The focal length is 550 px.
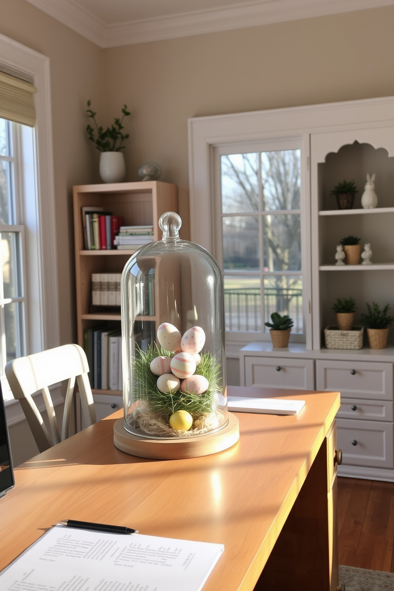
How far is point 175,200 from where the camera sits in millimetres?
3615

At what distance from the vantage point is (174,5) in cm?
337

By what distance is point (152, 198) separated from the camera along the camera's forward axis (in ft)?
11.7

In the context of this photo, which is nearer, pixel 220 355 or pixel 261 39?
pixel 220 355

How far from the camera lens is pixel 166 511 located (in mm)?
1119

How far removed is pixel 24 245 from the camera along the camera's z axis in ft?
10.3

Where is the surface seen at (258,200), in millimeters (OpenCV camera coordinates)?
(395, -609, 3561)

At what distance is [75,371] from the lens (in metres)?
1.97

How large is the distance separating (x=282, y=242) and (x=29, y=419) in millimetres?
2227

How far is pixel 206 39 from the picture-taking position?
11.6ft

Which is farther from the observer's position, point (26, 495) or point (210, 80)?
point (210, 80)

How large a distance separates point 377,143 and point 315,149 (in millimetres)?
344

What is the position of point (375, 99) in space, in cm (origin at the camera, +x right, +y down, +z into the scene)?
(100, -110, 311)

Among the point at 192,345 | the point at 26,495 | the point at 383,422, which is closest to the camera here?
the point at 26,495

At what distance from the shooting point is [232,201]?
11.9 feet

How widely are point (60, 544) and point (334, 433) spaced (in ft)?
3.61

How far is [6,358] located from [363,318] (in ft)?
6.83

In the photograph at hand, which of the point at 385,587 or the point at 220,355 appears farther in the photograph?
the point at 385,587

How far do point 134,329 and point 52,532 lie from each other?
685 mm

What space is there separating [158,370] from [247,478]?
0.37 m

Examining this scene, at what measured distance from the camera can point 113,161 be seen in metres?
3.56

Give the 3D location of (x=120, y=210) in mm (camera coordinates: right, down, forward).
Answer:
(-522, -576, 3758)

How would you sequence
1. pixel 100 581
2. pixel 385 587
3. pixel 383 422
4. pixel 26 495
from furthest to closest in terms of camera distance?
pixel 383 422 → pixel 385 587 → pixel 26 495 → pixel 100 581
